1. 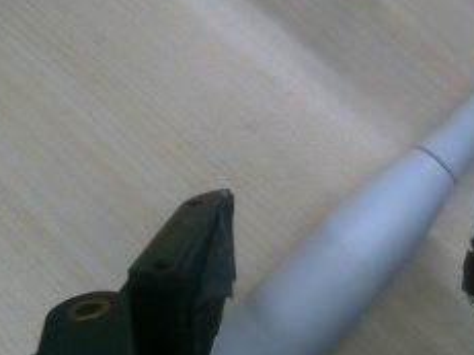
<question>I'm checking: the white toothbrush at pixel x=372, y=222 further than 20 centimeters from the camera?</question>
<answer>no</answer>
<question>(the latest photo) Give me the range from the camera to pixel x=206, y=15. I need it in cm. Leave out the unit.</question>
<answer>15.5</answer>
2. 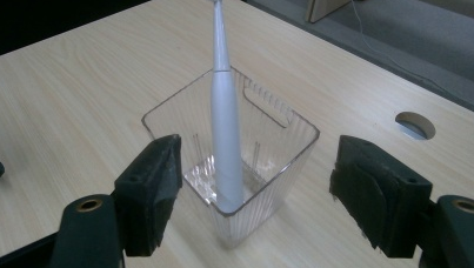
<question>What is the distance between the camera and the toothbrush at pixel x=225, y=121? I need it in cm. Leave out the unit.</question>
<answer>21.5</answer>
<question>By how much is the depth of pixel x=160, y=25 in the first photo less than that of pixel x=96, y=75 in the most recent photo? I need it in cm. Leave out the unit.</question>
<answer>23.8</answer>
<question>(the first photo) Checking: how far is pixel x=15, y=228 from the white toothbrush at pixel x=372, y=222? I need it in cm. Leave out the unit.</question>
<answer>11.1</answer>
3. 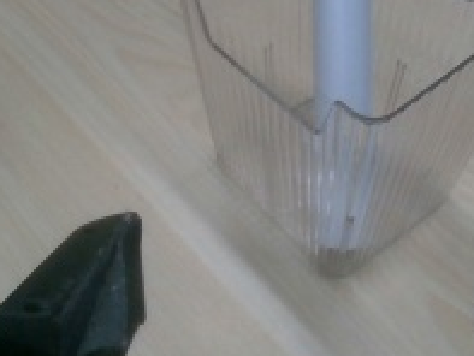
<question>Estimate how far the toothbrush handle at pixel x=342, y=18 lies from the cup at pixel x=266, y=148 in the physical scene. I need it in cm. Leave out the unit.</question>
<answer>6.0</answer>
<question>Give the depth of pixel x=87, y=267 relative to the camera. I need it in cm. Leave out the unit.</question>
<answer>7.8</answer>
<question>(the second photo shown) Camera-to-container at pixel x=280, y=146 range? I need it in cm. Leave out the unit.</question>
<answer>22.8</answer>
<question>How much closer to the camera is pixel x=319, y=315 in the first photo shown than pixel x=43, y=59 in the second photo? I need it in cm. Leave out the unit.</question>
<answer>30.7</answer>
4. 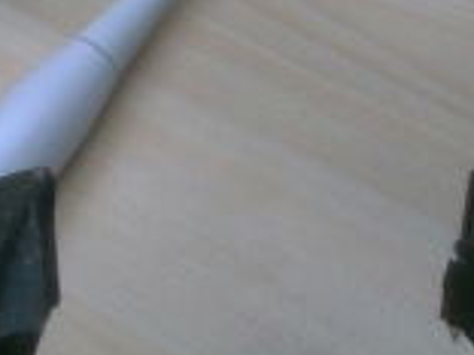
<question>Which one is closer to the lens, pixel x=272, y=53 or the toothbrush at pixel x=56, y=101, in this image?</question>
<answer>toothbrush at pixel x=56, y=101</answer>
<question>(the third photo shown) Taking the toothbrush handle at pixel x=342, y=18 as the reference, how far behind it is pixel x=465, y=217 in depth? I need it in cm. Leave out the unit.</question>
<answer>4.1</answer>
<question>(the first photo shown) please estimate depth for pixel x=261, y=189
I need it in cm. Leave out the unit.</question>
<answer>13.8</answer>
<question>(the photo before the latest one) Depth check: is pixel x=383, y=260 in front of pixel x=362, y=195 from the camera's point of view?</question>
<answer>no</answer>
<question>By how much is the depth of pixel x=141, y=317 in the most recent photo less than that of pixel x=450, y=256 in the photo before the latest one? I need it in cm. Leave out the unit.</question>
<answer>7.9</answer>
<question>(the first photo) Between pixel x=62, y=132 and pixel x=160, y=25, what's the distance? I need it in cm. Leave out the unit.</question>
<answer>4.8</answer>
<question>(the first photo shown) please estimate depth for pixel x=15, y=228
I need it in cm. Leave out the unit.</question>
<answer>15.2</answer>
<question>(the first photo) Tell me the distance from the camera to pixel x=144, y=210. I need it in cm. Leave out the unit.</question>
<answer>14.5</answer>
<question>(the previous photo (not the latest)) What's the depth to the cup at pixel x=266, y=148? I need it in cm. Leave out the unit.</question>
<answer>21.4</answer>
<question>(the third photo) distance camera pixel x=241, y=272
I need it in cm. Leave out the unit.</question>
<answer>23.9</answer>
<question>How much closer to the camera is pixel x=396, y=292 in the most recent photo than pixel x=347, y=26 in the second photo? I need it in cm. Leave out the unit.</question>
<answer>155.7</answer>
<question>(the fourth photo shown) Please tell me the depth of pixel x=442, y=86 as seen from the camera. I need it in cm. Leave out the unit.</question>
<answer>18.8</answer>
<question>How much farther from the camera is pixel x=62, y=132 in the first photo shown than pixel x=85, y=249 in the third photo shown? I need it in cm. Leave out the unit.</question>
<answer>7.2</answer>
